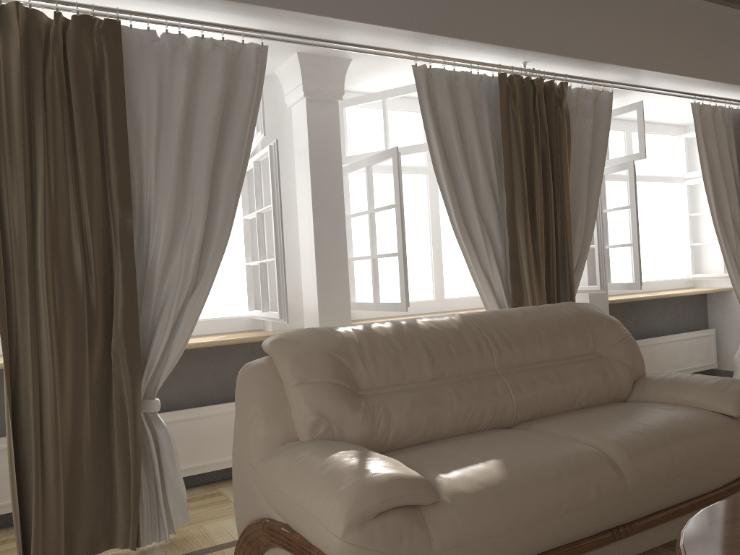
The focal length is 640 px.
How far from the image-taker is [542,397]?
104 inches

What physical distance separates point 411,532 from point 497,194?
2.38m

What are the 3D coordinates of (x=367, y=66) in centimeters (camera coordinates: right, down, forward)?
(-1, -122, 370)

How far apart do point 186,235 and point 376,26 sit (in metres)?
1.37

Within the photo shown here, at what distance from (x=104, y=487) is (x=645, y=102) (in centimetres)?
456

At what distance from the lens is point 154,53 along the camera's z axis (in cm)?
276

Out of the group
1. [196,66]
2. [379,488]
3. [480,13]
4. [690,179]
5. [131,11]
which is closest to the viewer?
[379,488]

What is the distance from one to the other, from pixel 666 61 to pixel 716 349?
9.35 feet

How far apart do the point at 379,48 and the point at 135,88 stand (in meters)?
1.21

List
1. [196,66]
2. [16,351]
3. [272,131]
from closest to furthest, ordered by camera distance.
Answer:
[16,351], [196,66], [272,131]

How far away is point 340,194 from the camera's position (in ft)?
11.8

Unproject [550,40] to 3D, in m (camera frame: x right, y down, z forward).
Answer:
(1.04, -1.36, 3.69)

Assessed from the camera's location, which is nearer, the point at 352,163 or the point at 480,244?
the point at 480,244

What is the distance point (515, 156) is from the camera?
364cm

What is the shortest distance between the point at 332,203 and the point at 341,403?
1.60 m

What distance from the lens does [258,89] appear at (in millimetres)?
2989

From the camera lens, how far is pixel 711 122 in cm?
470

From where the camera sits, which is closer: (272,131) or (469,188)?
(469,188)

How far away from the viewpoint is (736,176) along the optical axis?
4870 millimetres

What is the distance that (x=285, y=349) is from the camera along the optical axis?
236 centimetres

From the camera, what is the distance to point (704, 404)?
103 inches

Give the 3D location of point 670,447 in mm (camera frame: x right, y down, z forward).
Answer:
(1059, 600, 2261)
